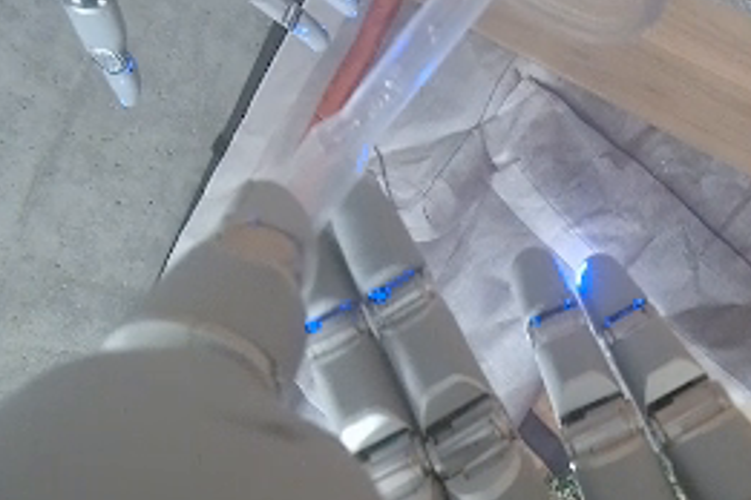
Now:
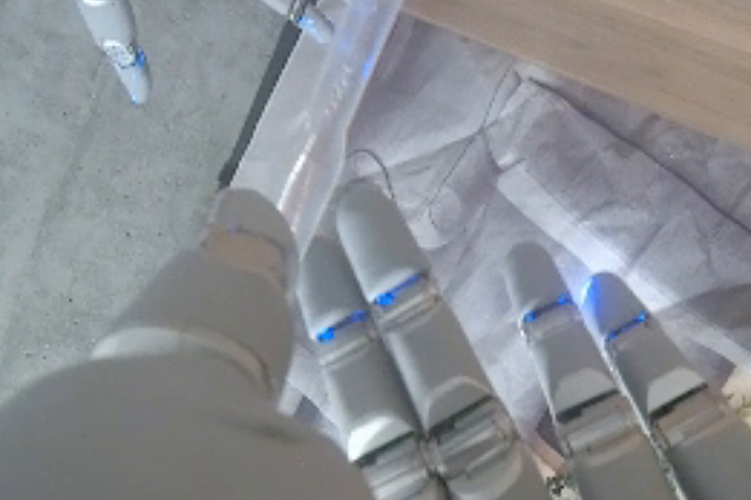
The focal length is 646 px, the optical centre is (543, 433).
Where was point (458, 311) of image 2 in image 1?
[452, 308]
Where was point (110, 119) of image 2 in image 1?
[103, 85]
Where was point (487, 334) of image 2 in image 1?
[475, 331]
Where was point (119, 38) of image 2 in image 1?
[109, 46]
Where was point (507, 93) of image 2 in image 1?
[507, 89]
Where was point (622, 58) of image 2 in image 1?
[621, 72]
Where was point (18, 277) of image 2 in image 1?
[4, 240]
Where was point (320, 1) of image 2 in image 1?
[308, 3]
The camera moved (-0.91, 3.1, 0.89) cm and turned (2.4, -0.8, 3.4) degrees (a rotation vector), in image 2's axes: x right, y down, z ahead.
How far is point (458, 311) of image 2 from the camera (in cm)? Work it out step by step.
Match in image 1: (452, 308)
Lens distortion: small, but non-square pixels can throw off triangulation
Depth by eye ≈ 71.5 cm
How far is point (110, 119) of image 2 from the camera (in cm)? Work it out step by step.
Match in image 1: (103, 85)
Lens distortion: small, but non-square pixels can throw off triangulation
Depth by eye ≈ 76.3 cm
